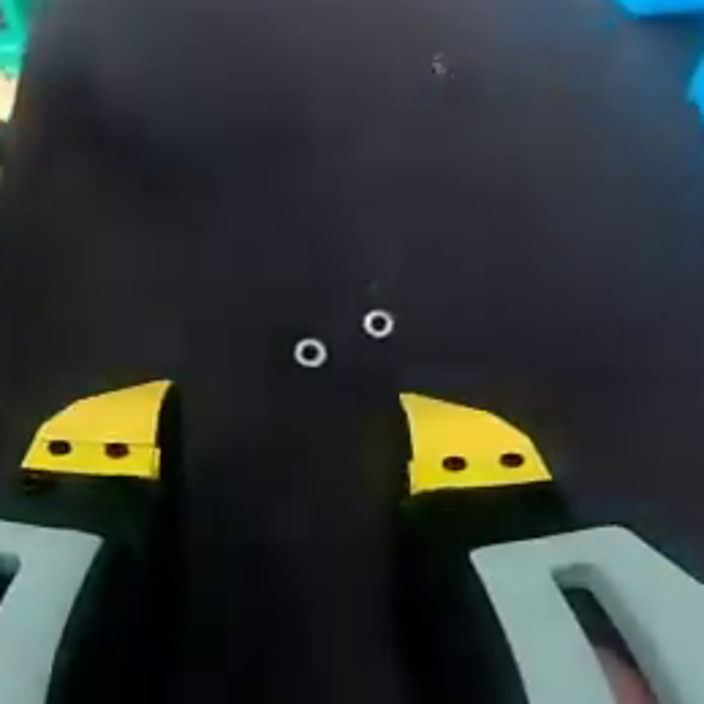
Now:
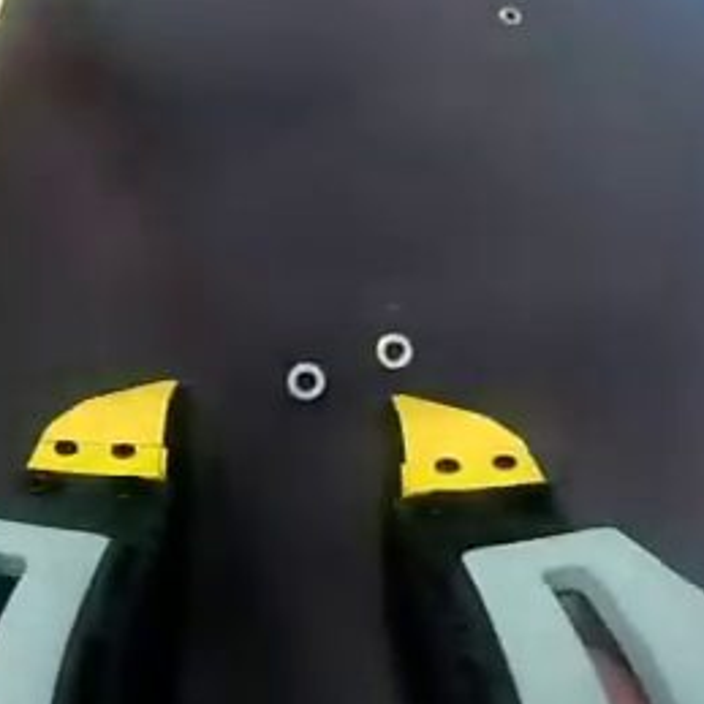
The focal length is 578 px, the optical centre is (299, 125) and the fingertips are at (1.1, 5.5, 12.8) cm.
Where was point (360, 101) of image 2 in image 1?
[327, 141]
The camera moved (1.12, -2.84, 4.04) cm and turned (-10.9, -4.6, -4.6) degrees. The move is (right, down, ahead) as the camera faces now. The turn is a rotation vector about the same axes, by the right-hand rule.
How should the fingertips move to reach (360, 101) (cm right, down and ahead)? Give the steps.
Same point in image 1: (327, 141)
Lens distortion: small
Without the rotation = (327, 141) rotated by (10.9, 4.6, 4.6) degrees = (378, 34)
Parallax in y = 34 − 101 = -67 px
Pixels from centre = 34 − 125 = -91 px
Depth = (focal length × move down − pixels from centre × move ahead) ÷ parallax = (578 × (-2.84) − (-91) × 4.04) ÷ (-67) = (-1641.52 − (-367.64)) ÷ (-67) = -1273.88 ÷ (-67) = 19.0 cm
Right of the camera = (x − centre x) × depth ÷ focal length = (360 − 299) × 19.0 ÷ 578 = 2.0 cm
Down from the camera = (y − centre y) × depth ÷ focal length = (101 − 125) × 19.0 ÷ 578 = -0.8 cm
From the fingertips = (right, down, depth) − fingertips = (2.0, -0.8, 19.0) − (1.1, 5.5, 12.8) = (0.9, -6.3, 6.2) cm
If I closed now, would that point be between the fingertips? no
